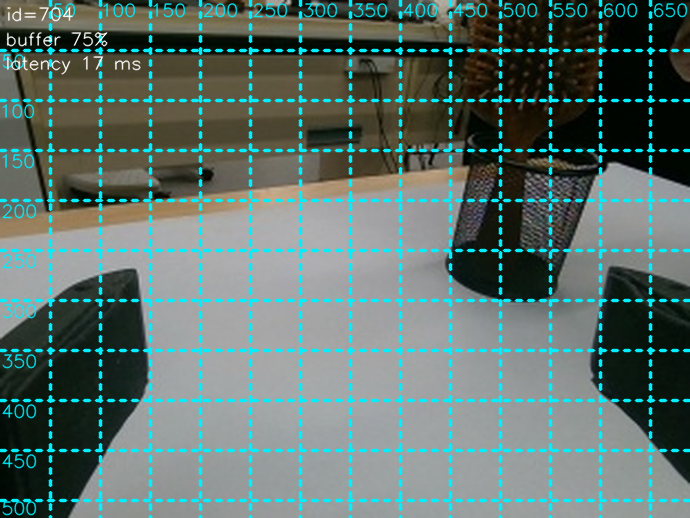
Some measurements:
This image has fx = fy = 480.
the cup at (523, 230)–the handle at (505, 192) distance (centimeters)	3
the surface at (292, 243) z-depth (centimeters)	39
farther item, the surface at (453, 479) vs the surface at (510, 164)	surface at (510, 164)
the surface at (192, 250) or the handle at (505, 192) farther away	surface at (192, 250)
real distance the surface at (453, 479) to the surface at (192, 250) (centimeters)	25
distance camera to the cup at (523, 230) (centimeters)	32
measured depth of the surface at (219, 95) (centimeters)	139
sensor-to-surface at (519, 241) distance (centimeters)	33
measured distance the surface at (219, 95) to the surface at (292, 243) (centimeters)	116
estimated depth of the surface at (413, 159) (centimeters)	184
